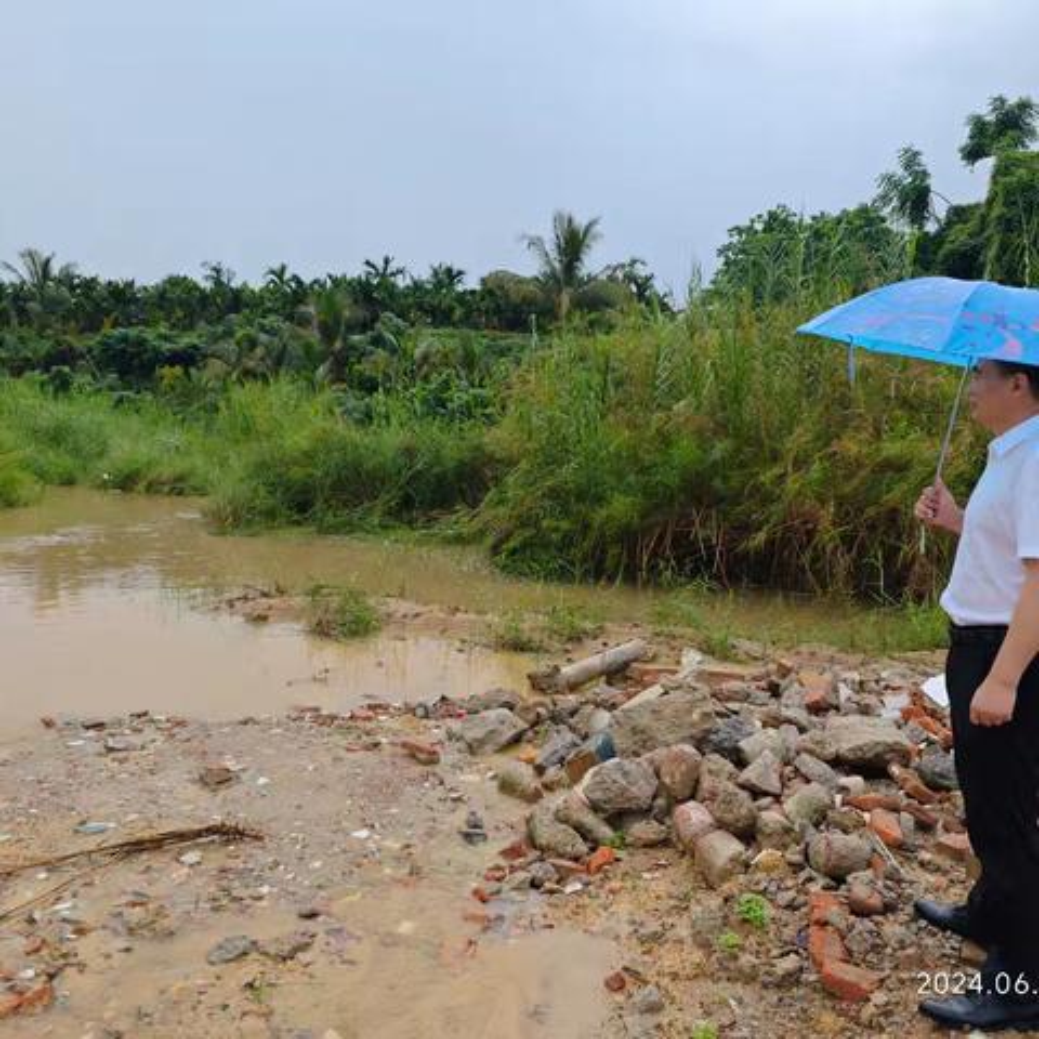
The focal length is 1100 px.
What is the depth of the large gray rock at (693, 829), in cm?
362.5
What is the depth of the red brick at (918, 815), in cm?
371.9
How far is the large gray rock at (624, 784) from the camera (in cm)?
383.2
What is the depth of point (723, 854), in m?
3.409
